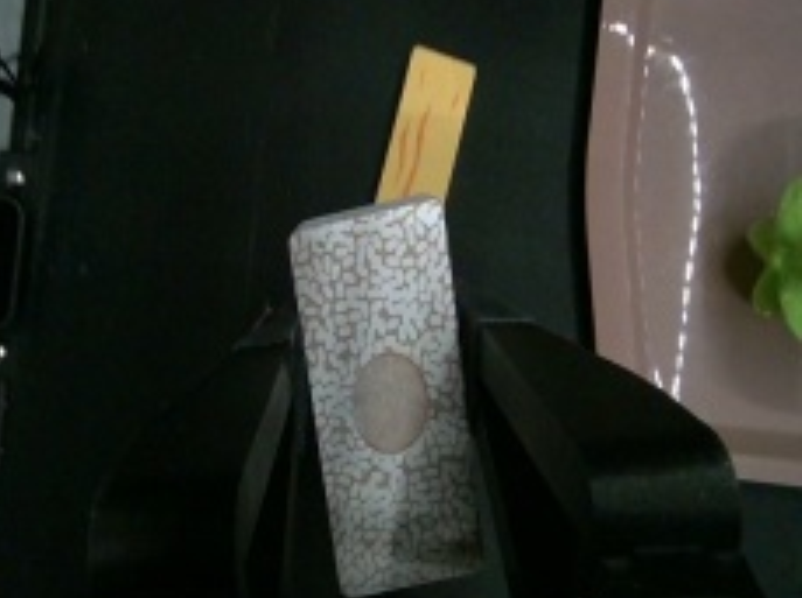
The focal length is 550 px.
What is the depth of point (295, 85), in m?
0.264
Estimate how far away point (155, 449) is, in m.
0.082
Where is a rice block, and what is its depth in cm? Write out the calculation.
Position in the image: (386, 435)
Opposite edges: (314, 407), (460, 386)
Size in the image = √((460 − 314)² + (407 − 386)²) = 148 px
Physical size ≈ 3.2 cm
Distance from the camera = focal length × physical size ÷ size in the image = 550 × 3.2 ÷ 148 = 11.9 cm
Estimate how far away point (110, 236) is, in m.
0.278
